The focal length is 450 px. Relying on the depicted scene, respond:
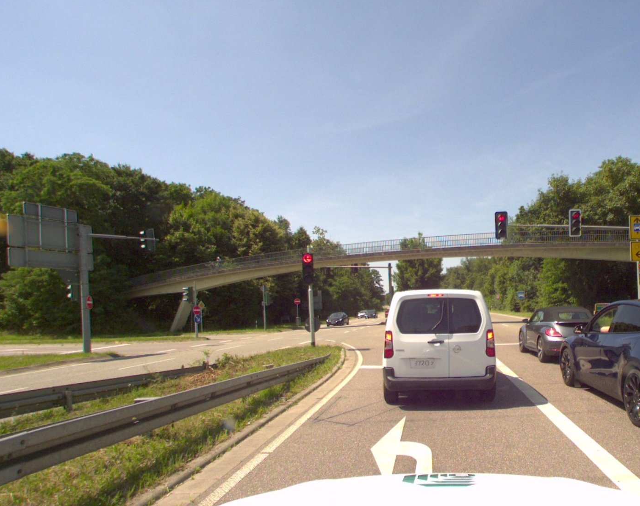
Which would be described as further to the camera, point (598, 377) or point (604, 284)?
point (604, 284)

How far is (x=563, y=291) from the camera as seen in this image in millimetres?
40970

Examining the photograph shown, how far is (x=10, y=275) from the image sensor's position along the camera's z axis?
49.7 meters

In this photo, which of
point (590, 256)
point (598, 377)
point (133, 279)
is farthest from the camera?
point (133, 279)

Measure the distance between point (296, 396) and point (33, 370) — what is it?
14.6 m

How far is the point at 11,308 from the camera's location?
52.4 m

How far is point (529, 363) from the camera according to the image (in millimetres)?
10157

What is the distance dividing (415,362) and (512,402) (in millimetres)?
1636

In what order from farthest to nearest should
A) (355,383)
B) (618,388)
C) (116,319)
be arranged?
(116,319), (355,383), (618,388)

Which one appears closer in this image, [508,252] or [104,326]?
[508,252]

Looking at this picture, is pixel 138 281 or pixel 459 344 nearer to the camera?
pixel 459 344

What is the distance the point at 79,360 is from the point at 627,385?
2066 centimetres

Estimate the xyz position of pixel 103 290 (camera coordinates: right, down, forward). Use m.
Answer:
(-20.14, 3.96, 50.26)

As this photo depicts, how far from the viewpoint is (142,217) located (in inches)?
2322

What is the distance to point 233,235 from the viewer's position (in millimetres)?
63921

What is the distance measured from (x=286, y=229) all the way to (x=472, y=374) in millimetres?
75132

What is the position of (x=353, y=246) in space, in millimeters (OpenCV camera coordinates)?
(3266, -591, 40535)

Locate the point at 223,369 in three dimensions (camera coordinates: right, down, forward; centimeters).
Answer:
(-206, 265, 1082)

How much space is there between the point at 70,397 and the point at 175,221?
172ft

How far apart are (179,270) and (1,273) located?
58.1 feet

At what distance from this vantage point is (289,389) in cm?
818

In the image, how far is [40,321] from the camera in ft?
168

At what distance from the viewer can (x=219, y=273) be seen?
4791 centimetres
